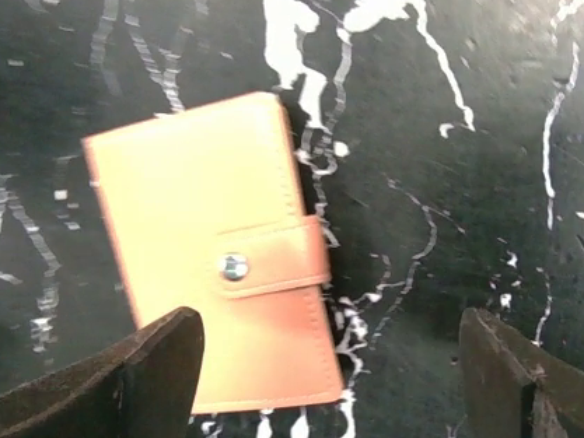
| farthest of the spot at pixel (549,435) and the spot at pixel (18,158) | spot at pixel (18,158) |
| the spot at pixel (366,182) to the spot at pixel (546,160) dist (centimeters) | 5.8 |
| range the spot at pixel (102,184) to the spot at pixel (521,349) (centimeters) | 16.1 |
| depth to the spot at pixel (366,182) (centimeters) | 20.1 |
| range to the spot at pixel (102,184) (centimeters) | 22.2 |
| the spot at pixel (359,58) z-depth (centimeters) | 19.4 |
| estimated depth of the spot at pixel (521,349) (centimeters) | 10.8 |
